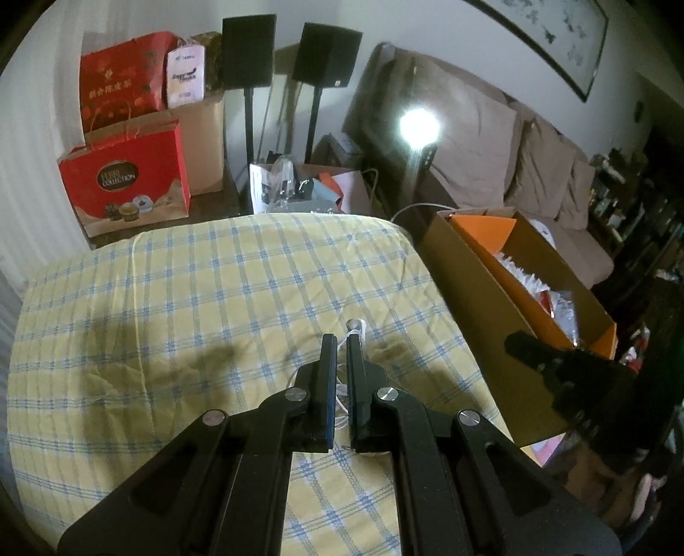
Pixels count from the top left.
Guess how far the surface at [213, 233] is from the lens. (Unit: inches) 12.1 in
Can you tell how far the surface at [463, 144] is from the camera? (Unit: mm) 766 mm
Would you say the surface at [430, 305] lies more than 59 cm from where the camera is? No
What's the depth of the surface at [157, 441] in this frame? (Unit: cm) 14.6 cm
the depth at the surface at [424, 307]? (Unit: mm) 294 mm
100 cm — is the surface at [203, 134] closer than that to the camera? Yes
